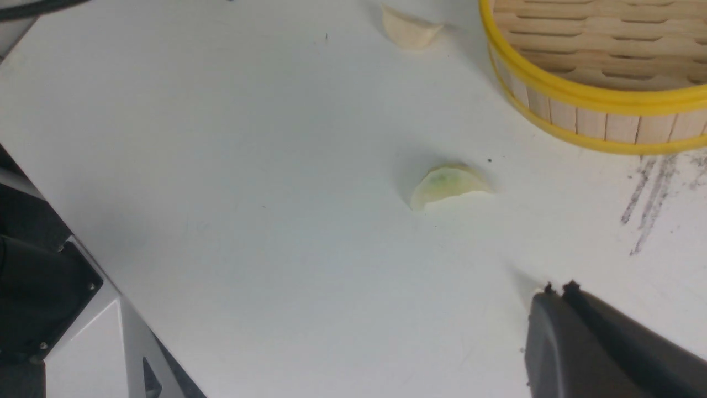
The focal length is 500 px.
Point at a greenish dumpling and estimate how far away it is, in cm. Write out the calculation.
Pixel: (450, 186)
Opposite edges: (412, 192), (481, 174)
Size in pixels = √((481 - 412)² + (192 - 174)²) = 71 px
Real size ≈ 5.3 cm
Depth = focal length × real size / size in pixels = 500 × 5.3 / 71 = 37.3 cm
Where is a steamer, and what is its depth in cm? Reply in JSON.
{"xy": [586, 94], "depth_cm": 30.3}
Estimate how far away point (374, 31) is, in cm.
47.3
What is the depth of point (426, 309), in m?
0.358
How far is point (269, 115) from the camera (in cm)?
48.5
